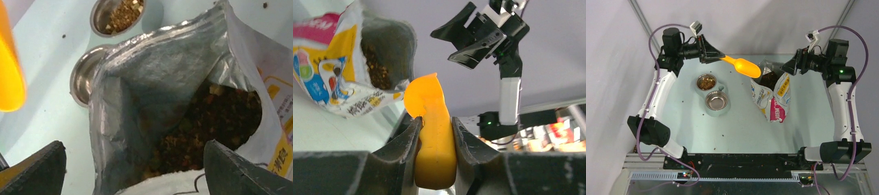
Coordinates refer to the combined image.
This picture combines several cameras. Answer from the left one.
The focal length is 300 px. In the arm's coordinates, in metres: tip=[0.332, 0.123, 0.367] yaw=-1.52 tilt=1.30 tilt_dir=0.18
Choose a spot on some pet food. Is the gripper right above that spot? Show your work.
Pet food: pixel (212, 117)
Where the gripper would land: (173, 168)
Gap right in the picture ≈ 0.003 m
Gap up in the picture ≈ 0.089 m
Picture right, in the arm's axes = (cos(yaw), sin(yaw)) = (cos(-1.52), sin(-1.52)) = (0.051, -0.999)
Picture up, in the arm's axes = (-sin(yaw), cos(yaw)) = (0.999, 0.051)
Move = gap right × picture right + gap up × picture up = 0.003 × (0.051, -0.999) + 0.089 × (0.999, 0.051) = (0.089, 0.002) m
Goal = tip + move = (0.332, 0.123) + (0.089, 0.002) = (0.421, 0.125) m
Length of the move = √(0.089² + 0.002²) = 0.089 m
Lined up (within 0.02 m)? 0.089 ≥ 0.02, so no
